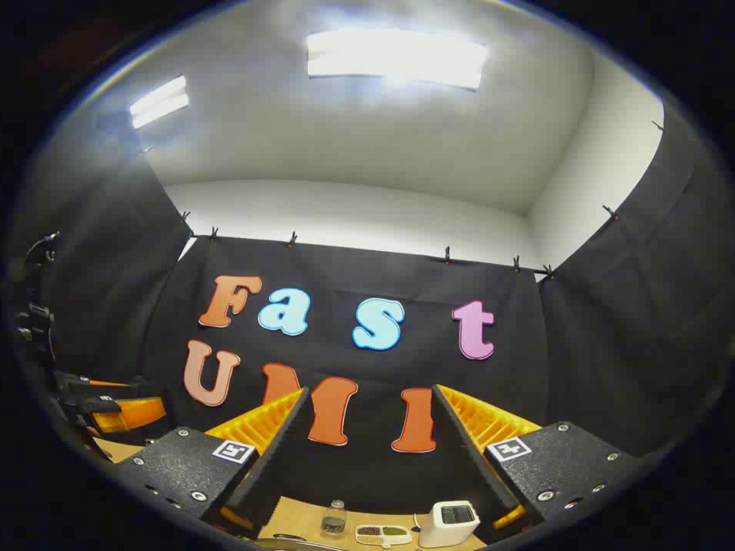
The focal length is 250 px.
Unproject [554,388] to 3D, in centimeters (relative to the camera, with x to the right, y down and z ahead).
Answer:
(70.8, 45.1, 65.3)

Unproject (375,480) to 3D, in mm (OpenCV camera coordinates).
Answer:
(29, 708, 520)

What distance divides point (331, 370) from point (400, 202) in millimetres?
1916

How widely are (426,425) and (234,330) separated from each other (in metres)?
0.77

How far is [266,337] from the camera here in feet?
2.69

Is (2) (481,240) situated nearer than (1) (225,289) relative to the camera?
No

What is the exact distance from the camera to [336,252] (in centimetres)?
102.2

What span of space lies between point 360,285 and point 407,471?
76.2cm

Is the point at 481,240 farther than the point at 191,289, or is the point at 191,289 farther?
the point at 481,240

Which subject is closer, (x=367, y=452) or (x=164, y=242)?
(x=367, y=452)

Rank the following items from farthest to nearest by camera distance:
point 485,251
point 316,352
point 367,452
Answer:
point 485,251, point 316,352, point 367,452

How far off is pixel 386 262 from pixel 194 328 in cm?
82.5

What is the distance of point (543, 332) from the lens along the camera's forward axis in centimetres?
79.2

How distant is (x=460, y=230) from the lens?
80.94 inches

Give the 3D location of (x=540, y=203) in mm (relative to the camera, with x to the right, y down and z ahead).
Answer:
(1643, -835, 1924)

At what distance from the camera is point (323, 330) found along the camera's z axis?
835mm

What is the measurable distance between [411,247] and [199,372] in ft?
5.56

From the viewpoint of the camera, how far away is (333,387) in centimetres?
71.2

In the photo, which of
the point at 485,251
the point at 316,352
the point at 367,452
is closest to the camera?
the point at 367,452

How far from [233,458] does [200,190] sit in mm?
3034

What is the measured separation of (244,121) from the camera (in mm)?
1713

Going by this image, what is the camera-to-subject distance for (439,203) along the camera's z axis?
224.7 cm

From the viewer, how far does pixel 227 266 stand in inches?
38.39
